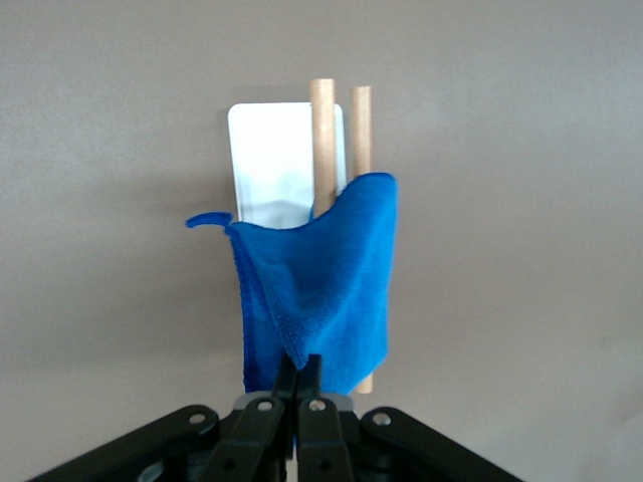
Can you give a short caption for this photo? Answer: Blue cloth over wooden rods and a white panel
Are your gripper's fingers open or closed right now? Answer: Closed, or nearly so
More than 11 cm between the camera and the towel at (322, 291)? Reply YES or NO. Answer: YES
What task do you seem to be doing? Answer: I seem to be handling a blue cloth that is draped over a white panel and wooden rods.
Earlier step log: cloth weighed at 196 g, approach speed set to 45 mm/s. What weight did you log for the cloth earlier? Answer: The cloth was logged at 196 g.
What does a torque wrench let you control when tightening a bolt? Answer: How much torque is applied
